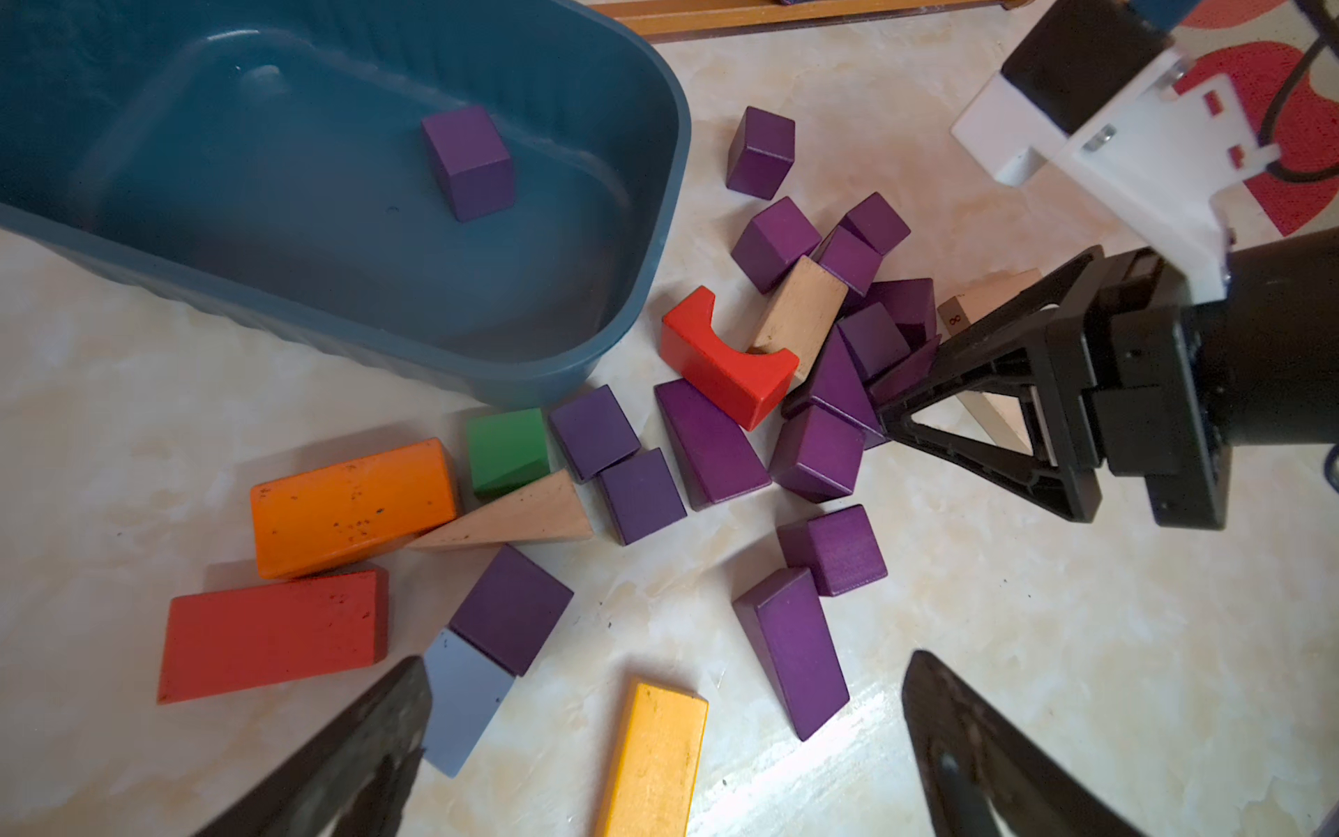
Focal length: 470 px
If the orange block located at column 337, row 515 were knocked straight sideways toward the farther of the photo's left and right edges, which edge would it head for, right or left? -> Right.
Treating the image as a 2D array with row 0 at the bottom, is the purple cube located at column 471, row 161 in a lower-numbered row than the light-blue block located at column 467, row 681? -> No.
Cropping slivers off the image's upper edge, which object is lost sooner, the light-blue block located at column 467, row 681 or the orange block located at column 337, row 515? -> The orange block.
